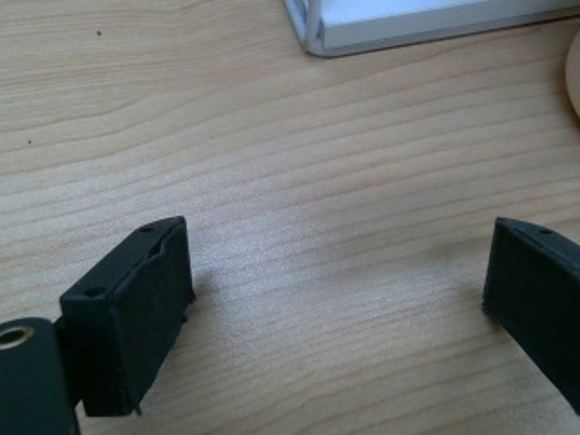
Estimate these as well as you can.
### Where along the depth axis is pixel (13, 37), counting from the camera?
15.6 centimeters.

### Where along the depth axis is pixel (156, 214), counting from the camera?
11.7 centimeters.

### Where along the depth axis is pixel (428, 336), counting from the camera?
9.8 centimeters.

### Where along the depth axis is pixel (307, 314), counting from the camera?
10.2 centimeters.

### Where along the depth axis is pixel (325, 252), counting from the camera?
11.0 centimeters.

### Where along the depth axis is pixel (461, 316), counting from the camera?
10.0 centimeters.

